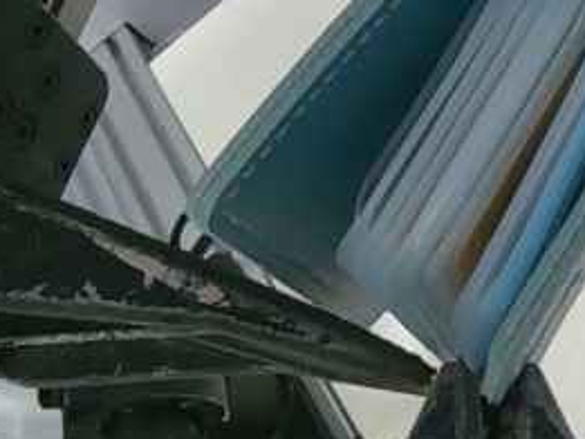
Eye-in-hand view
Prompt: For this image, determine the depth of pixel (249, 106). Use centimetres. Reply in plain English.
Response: Pixel (249, 106) has a depth from the camera of 63.5 cm.

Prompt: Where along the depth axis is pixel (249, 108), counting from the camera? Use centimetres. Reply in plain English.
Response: Looking through the camera, pixel (249, 108) is about 63.4 cm away.

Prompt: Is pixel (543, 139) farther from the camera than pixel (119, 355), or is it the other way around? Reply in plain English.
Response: Between pixel (543, 139) and pixel (119, 355), the one lying at greater depth is pixel (119, 355).

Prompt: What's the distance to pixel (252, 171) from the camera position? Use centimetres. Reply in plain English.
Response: Pixel (252, 171) sits 11.8 cm from the camera.

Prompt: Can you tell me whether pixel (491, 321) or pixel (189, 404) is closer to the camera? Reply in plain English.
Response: Of pixel (491, 321) and pixel (189, 404), the one in front from the camera's view is pixel (491, 321).

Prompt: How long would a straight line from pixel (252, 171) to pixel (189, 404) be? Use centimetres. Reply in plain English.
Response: The 3D distance between pixel (252, 171) and pixel (189, 404) comes to 33.5 cm.

